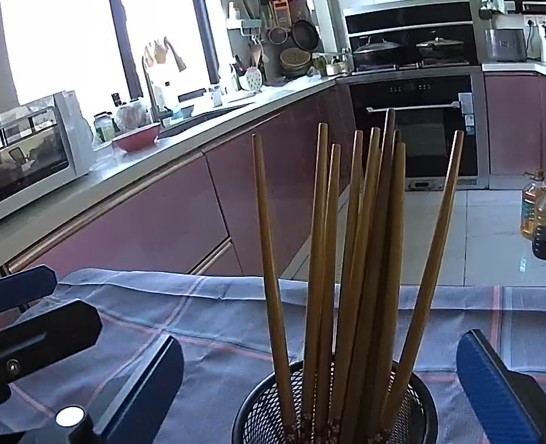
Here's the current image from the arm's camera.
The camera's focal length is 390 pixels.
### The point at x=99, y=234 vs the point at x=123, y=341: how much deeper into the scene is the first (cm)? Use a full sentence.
From the camera, the point at x=99, y=234 is more distant than the point at x=123, y=341 by 44.9 cm.

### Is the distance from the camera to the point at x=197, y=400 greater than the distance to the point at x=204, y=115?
no

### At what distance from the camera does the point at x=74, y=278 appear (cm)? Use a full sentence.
The z-distance from the camera to the point at x=74, y=278 is 57.0 cm.

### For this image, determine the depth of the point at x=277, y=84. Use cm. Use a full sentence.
The point at x=277, y=84 sits 250.6 cm from the camera.

